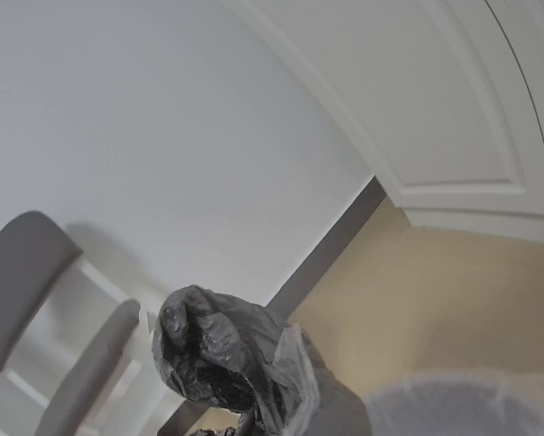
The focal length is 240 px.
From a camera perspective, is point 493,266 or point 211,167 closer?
point 493,266

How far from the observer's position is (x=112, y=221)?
1.958 feet

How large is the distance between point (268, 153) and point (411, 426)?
2.348 feet

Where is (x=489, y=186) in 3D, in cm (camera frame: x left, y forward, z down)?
(-39.6, 36.3, -8.0)

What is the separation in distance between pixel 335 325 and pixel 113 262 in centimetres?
62.7

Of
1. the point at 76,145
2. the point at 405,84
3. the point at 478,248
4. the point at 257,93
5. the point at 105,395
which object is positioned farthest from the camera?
the point at 257,93

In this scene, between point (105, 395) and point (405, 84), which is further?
point (405, 84)

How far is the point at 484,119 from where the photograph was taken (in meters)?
0.30

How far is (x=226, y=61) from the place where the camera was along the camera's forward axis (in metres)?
0.69

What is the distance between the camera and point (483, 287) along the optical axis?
1.208ft

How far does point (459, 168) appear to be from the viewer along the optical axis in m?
0.40

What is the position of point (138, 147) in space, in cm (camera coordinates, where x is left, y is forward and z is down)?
(35.4, 61.8, -19.9)

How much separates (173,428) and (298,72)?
111.6 cm

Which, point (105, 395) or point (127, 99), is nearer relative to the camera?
point (105, 395)

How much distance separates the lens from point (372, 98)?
1.453 ft

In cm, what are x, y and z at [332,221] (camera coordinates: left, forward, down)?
(-20.4, 82.0, 0.9)

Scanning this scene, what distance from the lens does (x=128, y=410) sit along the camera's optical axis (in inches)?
7.65

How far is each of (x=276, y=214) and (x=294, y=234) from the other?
0.278 ft

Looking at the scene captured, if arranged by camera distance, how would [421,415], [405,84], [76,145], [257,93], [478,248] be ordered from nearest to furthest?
[421,415], [405,84], [478,248], [76,145], [257,93]

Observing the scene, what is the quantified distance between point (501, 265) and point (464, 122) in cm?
28.9

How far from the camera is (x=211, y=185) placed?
687 millimetres

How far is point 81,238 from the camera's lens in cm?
56.6

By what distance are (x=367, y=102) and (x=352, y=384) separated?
1.883ft
